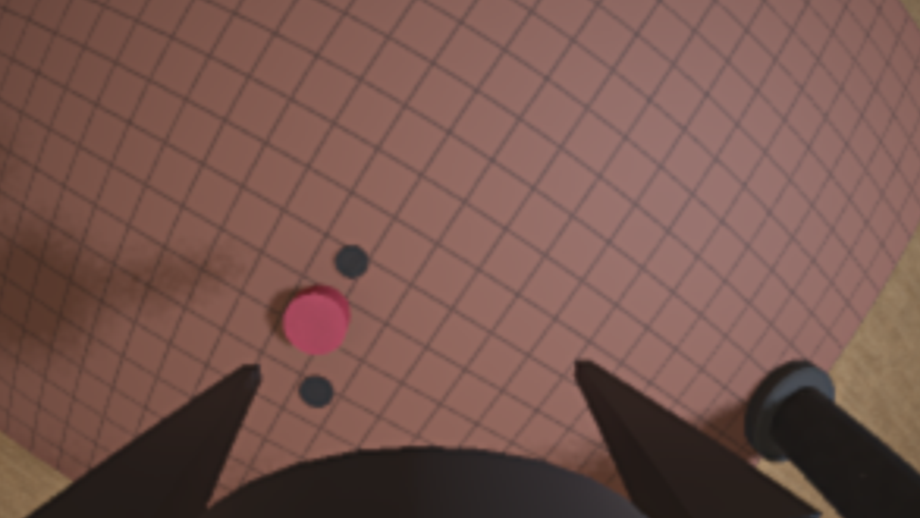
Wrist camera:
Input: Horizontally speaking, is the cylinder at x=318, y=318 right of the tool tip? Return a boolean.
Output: False
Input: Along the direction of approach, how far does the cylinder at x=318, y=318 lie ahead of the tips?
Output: 0.172m
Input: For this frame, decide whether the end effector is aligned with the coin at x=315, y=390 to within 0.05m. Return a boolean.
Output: False
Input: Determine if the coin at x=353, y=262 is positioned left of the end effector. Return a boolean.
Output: True
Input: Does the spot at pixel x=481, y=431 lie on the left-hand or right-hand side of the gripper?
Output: Right
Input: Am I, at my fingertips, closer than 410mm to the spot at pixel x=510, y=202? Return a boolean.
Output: True
